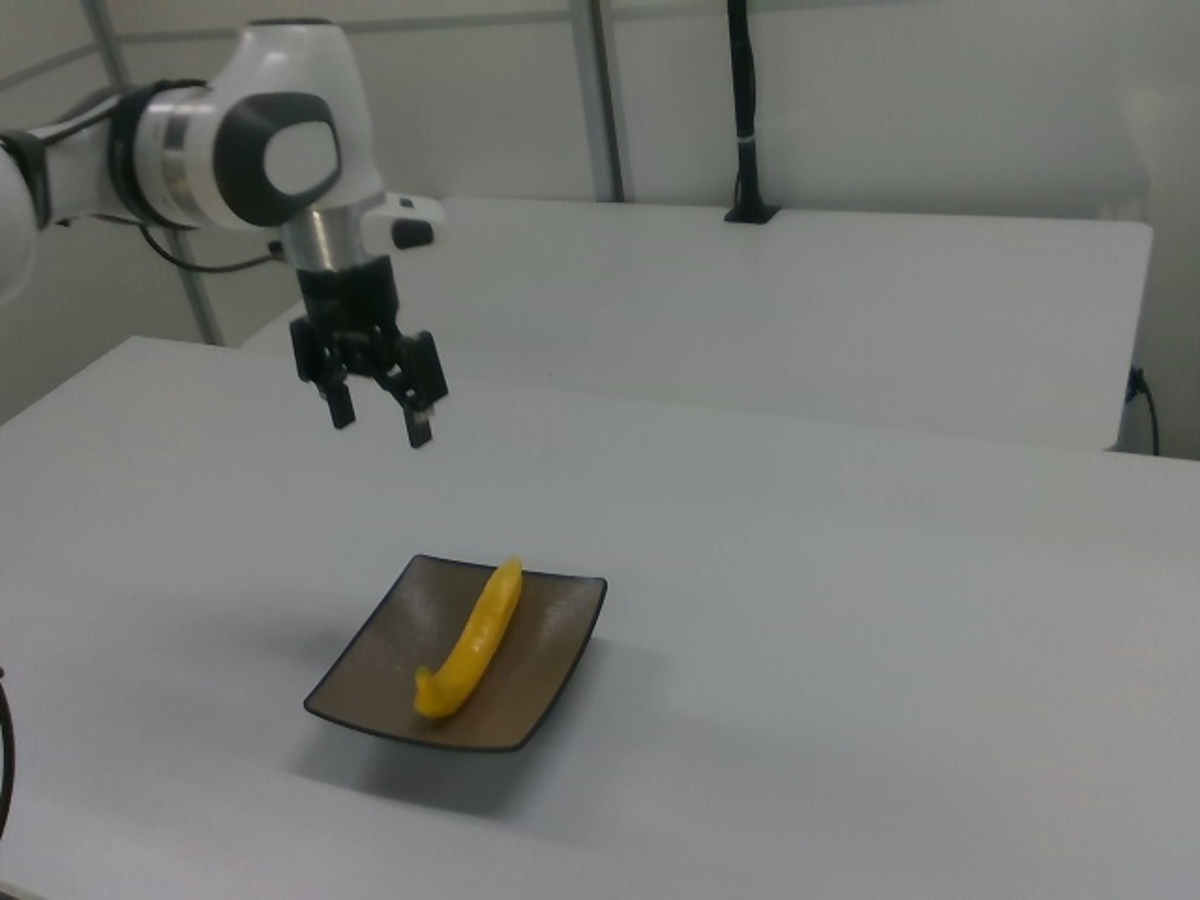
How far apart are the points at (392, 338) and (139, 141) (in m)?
0.243
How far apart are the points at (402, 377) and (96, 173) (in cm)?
27.6
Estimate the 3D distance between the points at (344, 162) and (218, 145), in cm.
11.9
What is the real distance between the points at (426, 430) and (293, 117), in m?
0.288
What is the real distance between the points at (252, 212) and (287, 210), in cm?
2.7
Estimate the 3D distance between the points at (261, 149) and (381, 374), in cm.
23.1
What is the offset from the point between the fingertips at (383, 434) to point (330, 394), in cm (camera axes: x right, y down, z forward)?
-4.6, -3.4, -0.1
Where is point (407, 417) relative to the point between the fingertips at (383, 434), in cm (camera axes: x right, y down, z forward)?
3.0, -1.3, -4.8
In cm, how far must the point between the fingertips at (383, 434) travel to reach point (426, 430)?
5.8
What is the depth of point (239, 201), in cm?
76.2
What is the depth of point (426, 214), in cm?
88.4
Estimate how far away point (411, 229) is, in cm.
88.6
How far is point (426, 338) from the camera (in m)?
0.920
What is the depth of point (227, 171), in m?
0.750
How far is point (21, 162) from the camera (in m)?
0.725
